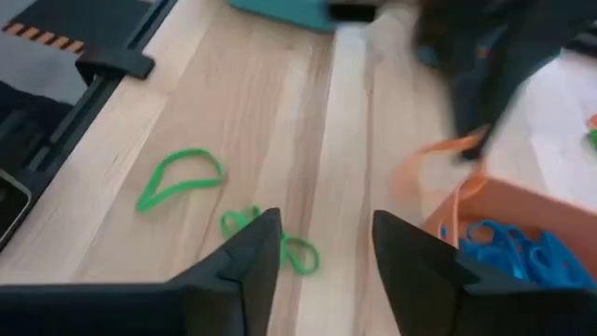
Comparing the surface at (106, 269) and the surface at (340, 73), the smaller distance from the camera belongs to the surface at (106, 269).
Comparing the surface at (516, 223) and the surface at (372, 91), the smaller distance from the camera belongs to the surface at (516, 223).
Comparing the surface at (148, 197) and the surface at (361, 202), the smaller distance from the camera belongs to the surface at (148, 197).
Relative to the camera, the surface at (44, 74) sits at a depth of 1149 millimeters.
